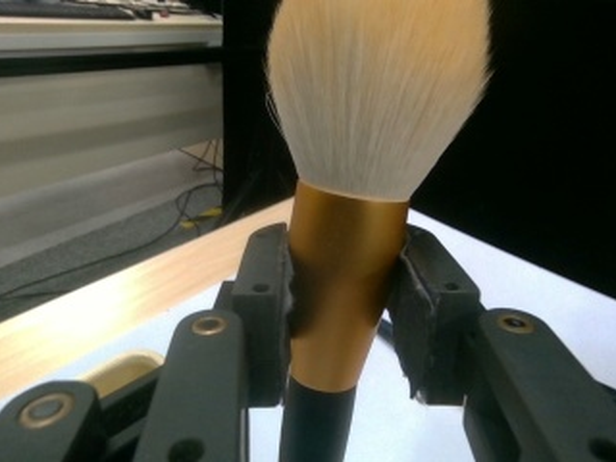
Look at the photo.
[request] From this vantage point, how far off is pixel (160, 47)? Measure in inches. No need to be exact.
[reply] 45 in
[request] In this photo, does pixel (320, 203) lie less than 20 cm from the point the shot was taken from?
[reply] yes
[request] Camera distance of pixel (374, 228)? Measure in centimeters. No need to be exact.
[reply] 8 cm
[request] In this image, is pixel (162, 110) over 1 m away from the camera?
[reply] yes
